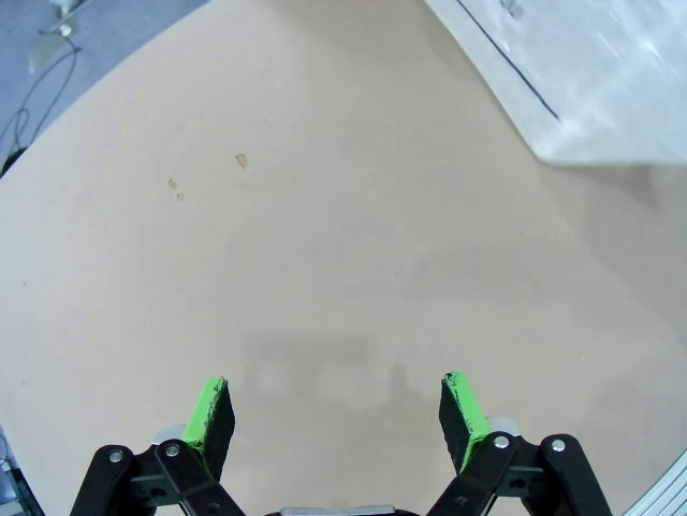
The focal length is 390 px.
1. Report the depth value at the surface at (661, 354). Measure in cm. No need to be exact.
22 cm
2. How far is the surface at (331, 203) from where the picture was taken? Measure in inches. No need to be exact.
10 in
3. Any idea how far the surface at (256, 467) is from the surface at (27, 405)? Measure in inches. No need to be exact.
9 in
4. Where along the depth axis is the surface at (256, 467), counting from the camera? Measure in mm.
239 mm
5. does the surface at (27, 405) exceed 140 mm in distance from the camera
yes
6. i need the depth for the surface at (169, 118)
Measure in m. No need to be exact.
0.29 m
